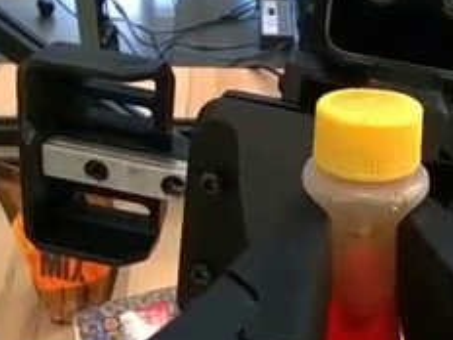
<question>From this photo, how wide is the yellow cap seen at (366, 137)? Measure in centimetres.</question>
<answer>1.6</answer>
